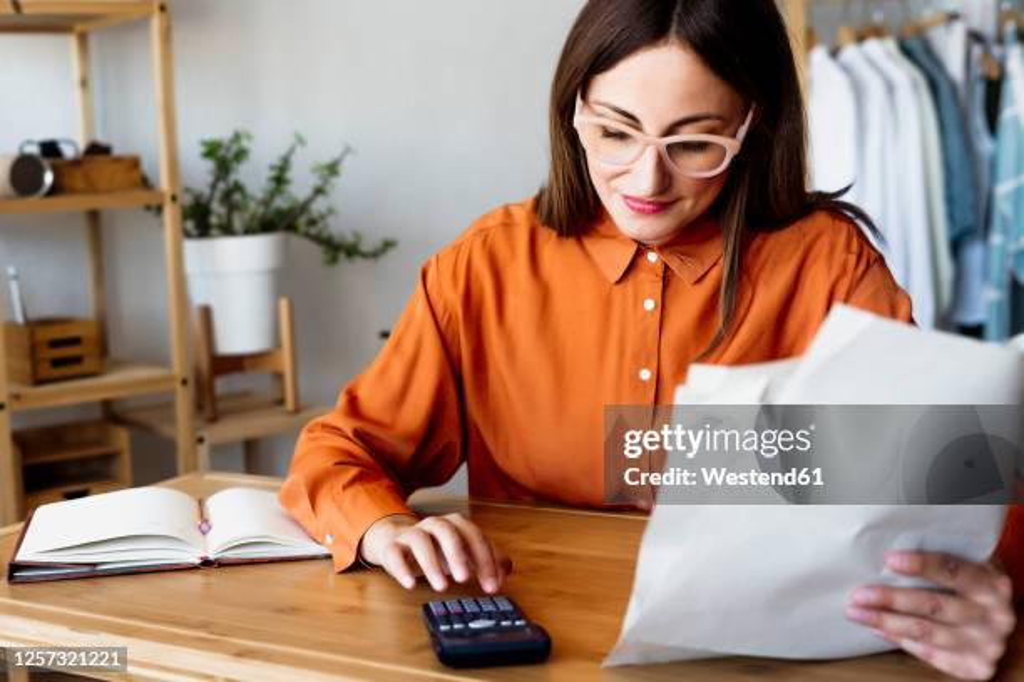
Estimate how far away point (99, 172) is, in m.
2.89
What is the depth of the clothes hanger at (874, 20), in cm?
369.3
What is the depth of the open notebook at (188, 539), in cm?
138.8
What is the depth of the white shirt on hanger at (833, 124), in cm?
350.8
